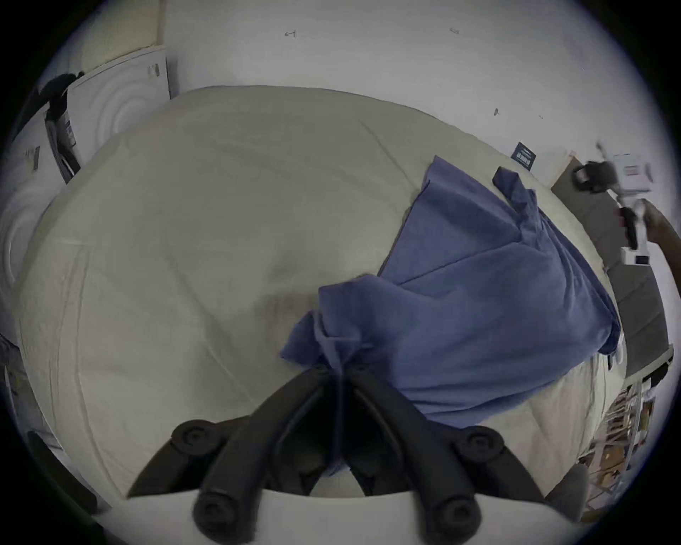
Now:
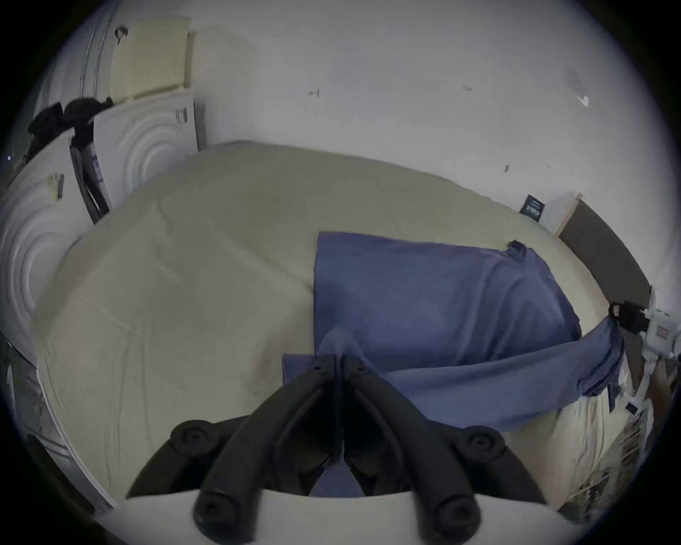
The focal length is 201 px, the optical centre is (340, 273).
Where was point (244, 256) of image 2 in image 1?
[200, 150]
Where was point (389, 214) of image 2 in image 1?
[364, 122]
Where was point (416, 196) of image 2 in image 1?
[396, 117]
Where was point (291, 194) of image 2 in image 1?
[258, 109]
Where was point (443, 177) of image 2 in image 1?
[428, 114]
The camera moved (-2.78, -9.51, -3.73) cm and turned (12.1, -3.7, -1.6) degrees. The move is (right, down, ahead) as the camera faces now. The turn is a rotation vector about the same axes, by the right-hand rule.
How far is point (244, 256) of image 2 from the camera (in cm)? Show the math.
In image 1: (200, 150)
Lens distortion: too large to triangulate
Depth by eye ≈ 26.4 cm
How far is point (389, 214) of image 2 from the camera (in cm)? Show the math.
In image 1: (364, 122)
Lens distortion: too large to triangulate
Depth by eye ≈ 40.7 cm
